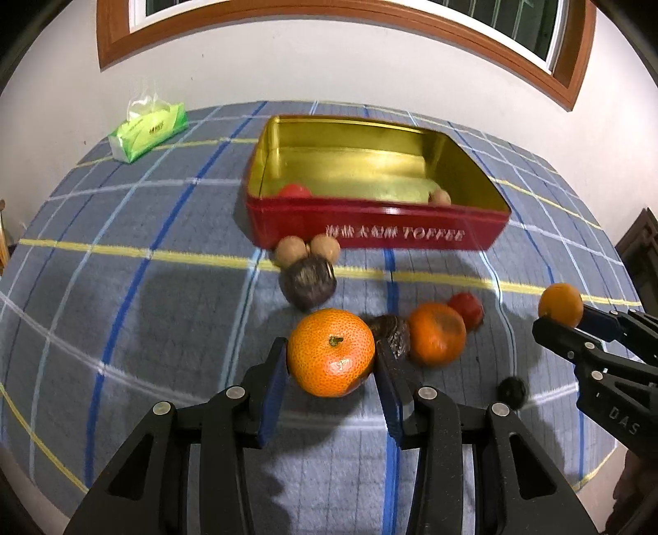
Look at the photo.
<question>Tell me which of the green tissue pack and the orange at <332, 344> is more distant from the lens.</question>
<answer>The green tissue pack sits farther back.</answer>
<question>Teleop here, how wide is the orange at <332, 344> so I can set the jaws?</question>
<answer>It measures about 1.5 inches.</answer>
